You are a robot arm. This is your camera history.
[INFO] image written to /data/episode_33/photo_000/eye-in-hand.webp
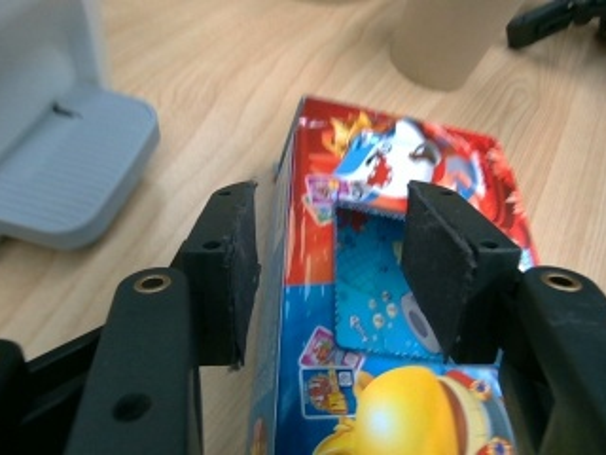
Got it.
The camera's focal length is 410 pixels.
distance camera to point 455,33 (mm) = 236
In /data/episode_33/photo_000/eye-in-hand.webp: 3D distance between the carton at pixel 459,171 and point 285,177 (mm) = 68
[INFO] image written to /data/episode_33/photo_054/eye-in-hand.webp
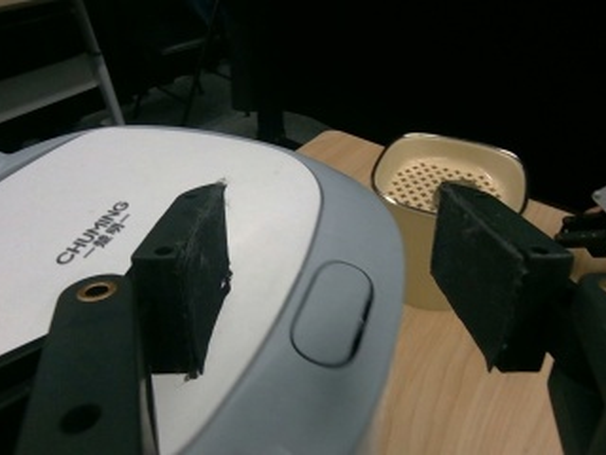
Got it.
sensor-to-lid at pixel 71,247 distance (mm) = 156
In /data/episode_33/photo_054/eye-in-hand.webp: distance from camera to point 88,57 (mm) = 1881
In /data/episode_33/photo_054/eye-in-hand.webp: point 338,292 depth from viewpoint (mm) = 140
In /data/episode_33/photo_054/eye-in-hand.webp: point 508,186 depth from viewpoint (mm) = 415
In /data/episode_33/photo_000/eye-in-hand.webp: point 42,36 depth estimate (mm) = 133
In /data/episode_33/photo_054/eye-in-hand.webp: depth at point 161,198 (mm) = 177
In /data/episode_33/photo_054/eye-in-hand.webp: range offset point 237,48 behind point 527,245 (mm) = 1568
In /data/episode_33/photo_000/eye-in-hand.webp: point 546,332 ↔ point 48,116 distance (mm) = 171
